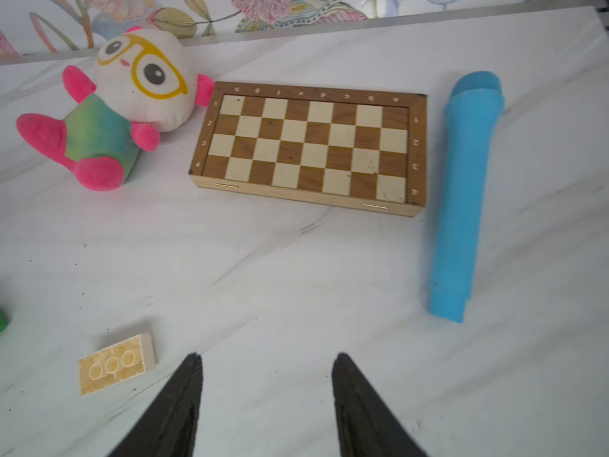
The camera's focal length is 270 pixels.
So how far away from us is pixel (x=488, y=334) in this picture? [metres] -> It's 0.266 m away.
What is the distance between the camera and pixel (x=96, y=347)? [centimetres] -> About 24.9 cm.
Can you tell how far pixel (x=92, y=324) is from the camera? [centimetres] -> The depth is 25.5 cm.
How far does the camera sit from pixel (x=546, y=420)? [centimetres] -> Around 24.9 cm.
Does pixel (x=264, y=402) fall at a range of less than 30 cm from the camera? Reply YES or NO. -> YES
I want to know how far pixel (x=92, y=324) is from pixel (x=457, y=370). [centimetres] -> 35.3 cm
